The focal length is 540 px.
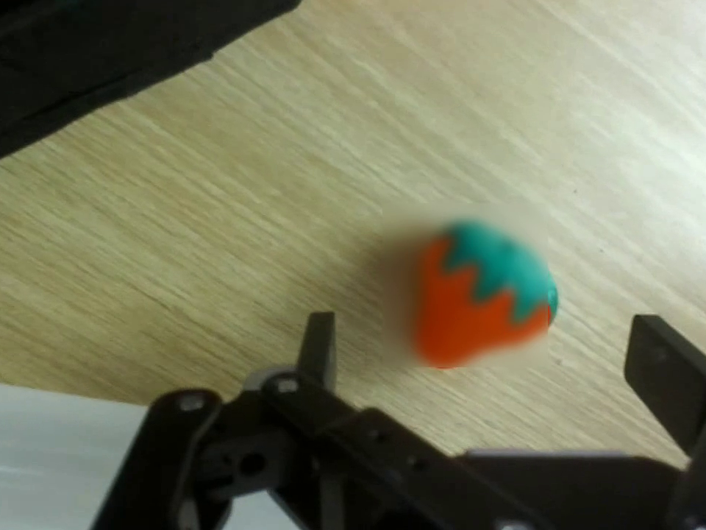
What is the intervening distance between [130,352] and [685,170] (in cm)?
21.3

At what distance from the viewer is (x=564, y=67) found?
0.630 feet

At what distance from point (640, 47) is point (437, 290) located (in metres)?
0.125

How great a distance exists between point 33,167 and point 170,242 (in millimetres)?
46

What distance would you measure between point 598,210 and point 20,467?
0.214 m

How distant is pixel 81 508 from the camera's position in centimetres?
17.7

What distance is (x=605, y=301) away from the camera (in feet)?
0.662

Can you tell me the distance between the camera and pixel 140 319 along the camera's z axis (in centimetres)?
18.0

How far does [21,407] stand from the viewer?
0.175m

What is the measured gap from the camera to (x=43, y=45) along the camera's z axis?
0.124m

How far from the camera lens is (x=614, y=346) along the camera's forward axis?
0.668 feet

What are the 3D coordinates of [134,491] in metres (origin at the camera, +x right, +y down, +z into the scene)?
(-0.034, 0.035, 0.086)

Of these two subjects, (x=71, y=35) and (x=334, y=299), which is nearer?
(x=71, y=35)

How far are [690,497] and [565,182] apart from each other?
142 mm

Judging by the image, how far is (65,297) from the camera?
177 millimetres

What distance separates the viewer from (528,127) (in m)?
0.192

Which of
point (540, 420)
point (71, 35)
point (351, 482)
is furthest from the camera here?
point (540, 420)

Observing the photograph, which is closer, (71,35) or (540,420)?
(71,35)

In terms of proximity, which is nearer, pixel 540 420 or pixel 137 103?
pixel 137 103

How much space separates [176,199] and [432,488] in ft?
0.436

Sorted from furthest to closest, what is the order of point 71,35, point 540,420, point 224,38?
point 540,420, point 224,38, point 71,35

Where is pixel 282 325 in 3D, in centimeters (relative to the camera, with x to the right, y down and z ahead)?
(-2.4, 2.1, 18.6)

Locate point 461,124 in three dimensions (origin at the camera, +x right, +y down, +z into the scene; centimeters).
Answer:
(3.8, -5.0, 18.9)
